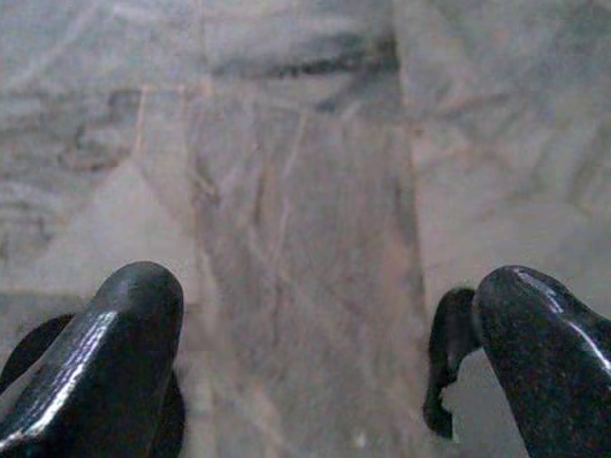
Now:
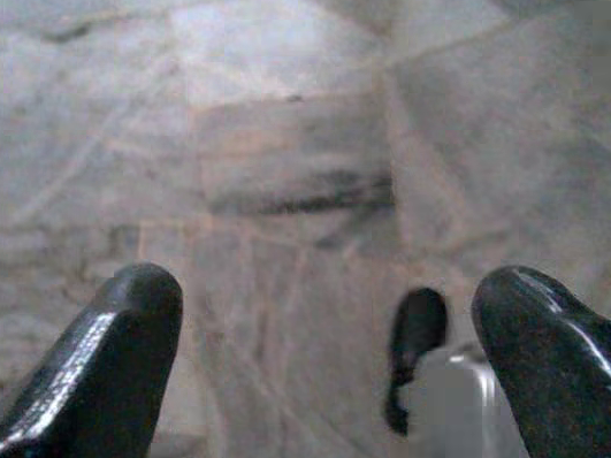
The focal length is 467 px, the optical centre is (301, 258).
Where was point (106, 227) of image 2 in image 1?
[105, 92]
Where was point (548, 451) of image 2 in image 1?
on the gripper
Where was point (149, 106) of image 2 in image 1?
out of view
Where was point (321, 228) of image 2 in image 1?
[323, 91]
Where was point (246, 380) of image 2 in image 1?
[243, 244]
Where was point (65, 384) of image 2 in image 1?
on the gripper
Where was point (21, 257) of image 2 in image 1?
[16, 123]
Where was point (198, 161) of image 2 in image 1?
[201, 24]
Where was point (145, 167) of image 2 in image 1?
[147, 31]
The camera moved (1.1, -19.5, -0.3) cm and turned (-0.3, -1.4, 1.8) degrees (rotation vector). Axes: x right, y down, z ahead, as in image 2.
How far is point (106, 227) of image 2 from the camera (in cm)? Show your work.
Same point in image 1: (105, 92)
Lens distortion: small
Corrected for the turn = (105, 92) rotated by (0.3, 1.4, -1.8) degrees = (113, 97)
Shift in y = 97 - 227 = -130 px
Pixels from centre = 97 - 258 = -161 px
Depth = (focal length * move down - pixels from centre * move ahead) / shift = (467 * (-19.5) - (-161) * (-0.3)) / (-130) = (-9106.5 - 48.3) / (-130) = -9154.8 / (-130) = 70.4 cm
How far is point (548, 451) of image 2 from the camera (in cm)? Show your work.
Same point in image 1: it moves with the camera, so can't triangulate
Depth ~ 7.6 cm
